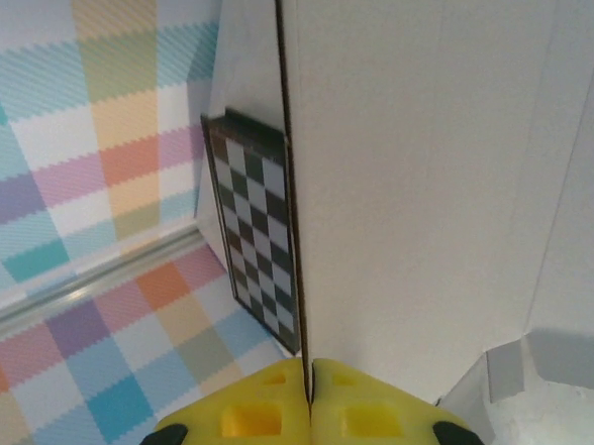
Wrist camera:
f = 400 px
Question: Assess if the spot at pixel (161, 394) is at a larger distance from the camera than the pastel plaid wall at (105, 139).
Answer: yep

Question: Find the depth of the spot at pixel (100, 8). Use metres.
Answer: 0.409

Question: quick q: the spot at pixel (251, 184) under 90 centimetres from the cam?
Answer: yep

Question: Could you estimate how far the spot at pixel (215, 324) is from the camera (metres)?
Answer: 0.839

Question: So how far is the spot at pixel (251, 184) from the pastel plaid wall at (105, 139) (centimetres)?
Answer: 21.9

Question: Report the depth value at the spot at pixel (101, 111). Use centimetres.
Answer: 51.1

